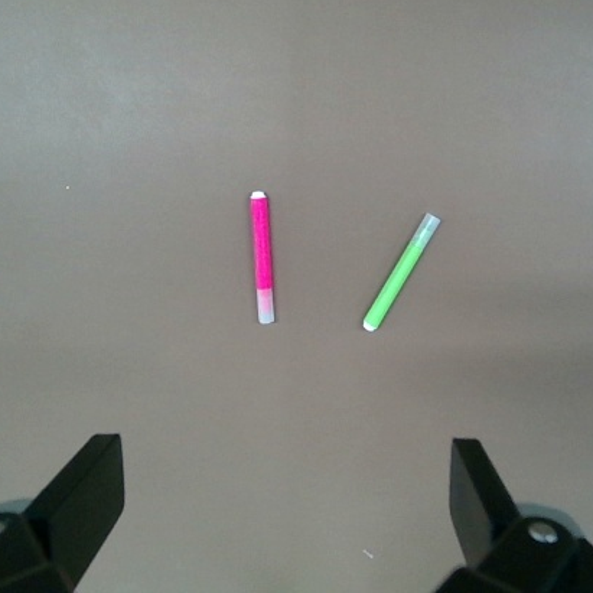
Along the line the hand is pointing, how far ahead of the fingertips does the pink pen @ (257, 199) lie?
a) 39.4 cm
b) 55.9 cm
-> a
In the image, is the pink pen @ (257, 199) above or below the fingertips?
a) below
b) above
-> b
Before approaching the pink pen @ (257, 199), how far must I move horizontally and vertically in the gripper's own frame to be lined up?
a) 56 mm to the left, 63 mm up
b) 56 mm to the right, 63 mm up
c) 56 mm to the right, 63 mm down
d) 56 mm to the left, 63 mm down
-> a
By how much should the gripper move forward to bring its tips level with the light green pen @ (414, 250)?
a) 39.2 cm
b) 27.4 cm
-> a
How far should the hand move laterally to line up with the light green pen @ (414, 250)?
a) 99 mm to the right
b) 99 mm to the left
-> a
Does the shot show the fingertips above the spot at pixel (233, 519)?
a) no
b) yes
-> b
